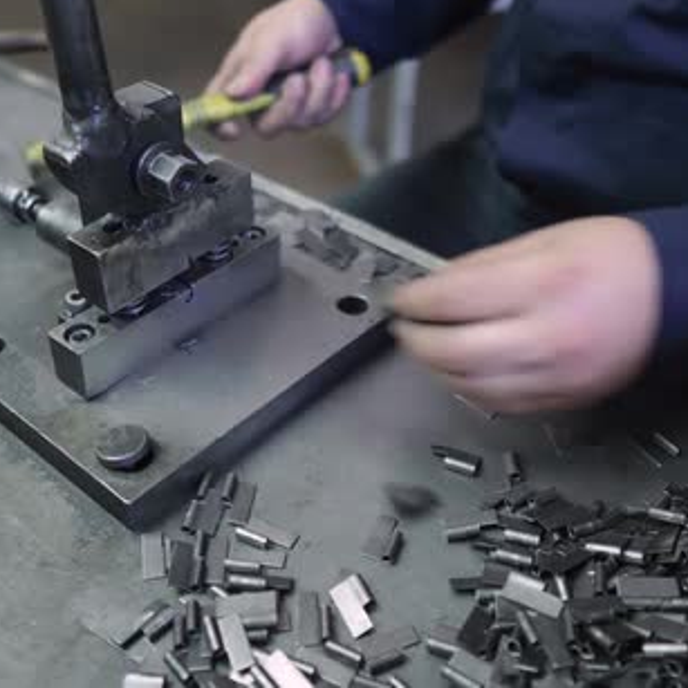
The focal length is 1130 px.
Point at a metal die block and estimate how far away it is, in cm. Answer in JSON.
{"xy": [164, 321], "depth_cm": 55.5}
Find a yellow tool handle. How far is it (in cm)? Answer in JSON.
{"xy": [236, 106], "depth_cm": 73.0}
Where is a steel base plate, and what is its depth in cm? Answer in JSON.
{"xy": [178, 382], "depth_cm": 54.9}
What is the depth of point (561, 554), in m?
0.486
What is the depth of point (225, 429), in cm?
52.2
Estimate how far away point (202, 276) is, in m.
0.566
